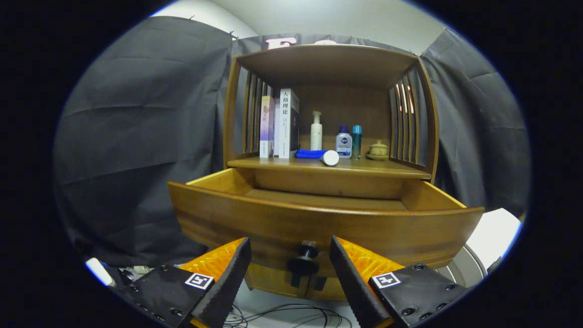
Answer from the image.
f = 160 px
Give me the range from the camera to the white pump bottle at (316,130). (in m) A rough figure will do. I'd say 0.60m.
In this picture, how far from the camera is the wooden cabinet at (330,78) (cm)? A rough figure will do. That's 58cm.
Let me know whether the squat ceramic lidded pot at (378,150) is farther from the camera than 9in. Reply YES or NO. YES
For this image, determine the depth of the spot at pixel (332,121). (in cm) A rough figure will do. It's roughly 68cm from the lens.
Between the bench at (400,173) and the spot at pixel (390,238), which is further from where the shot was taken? It would be the bench at (400,173).
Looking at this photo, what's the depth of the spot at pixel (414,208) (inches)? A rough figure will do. Its depth is about 12in.
